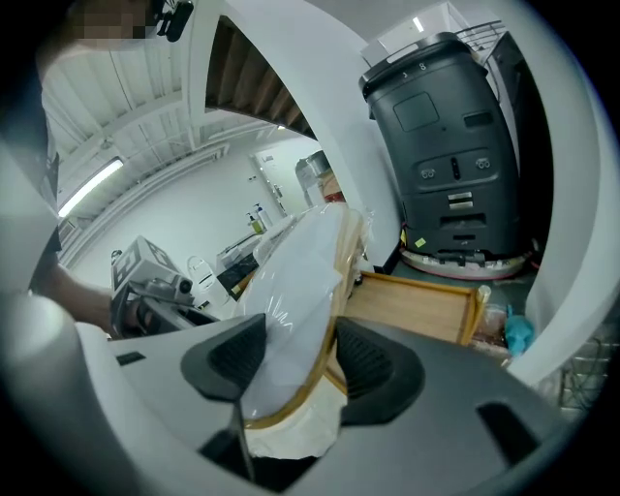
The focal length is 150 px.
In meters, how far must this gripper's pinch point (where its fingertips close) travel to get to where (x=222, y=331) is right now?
0.056

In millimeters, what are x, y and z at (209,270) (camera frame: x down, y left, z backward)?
(460, 1829, -2610)

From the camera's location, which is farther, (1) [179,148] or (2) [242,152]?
(2) [242,152]

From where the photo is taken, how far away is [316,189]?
1447 millimetres

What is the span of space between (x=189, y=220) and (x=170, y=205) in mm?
497

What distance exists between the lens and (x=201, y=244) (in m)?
2.621

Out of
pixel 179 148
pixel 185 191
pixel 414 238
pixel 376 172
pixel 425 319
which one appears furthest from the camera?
pixel 185 191

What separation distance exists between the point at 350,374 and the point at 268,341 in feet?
0.192

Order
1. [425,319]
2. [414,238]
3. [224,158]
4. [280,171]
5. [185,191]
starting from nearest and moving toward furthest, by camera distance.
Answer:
[425,319], [414,238], [185,191], [224,158], [280,171]

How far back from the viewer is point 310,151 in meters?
3.663

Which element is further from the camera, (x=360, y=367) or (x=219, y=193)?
(x=219, y=193)

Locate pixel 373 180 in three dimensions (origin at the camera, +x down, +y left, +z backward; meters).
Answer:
(-0.370, -0.394, -0.718)

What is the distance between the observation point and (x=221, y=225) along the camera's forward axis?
9.184 feet

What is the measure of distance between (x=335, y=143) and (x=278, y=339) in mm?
739

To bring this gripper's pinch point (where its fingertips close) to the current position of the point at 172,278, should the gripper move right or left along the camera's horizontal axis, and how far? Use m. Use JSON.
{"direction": "left", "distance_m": 0.168}

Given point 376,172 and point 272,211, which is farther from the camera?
point 272,211

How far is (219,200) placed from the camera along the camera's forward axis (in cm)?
274.6

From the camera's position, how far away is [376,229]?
744mm

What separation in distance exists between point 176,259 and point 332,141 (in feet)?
10.629

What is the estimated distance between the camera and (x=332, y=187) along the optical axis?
1.283m

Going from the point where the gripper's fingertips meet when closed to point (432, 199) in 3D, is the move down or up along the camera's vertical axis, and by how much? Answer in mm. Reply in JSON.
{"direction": "up", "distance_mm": 261}

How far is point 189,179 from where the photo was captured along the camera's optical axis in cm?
239.5

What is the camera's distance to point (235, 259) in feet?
2.130

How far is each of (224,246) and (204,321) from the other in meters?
3.082

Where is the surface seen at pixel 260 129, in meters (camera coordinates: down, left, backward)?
(-2.473, 0.872, -2.501)

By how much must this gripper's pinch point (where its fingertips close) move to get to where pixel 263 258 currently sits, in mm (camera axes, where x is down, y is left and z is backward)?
(-24, 101, -291)

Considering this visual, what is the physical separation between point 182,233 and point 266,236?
301.3 centimetres
